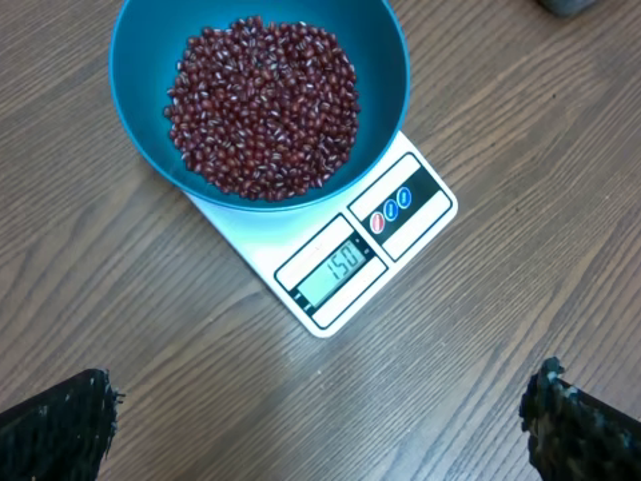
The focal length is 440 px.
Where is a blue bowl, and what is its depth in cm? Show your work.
Position in the image: (156, 22)
Opposite edges: (115, 105), (407, 105)
Span in the image = 407 − 115 = 292 px
Actual span ≈ 15.9 cm
Depth = focal length × actual span / span in the image = 440 × 15.9 / 292 = 24.0 cm
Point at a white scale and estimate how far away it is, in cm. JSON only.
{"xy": [329, 249], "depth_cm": 31.4}
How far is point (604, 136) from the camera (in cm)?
38.1
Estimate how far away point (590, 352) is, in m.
0.349
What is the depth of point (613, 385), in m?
0.348
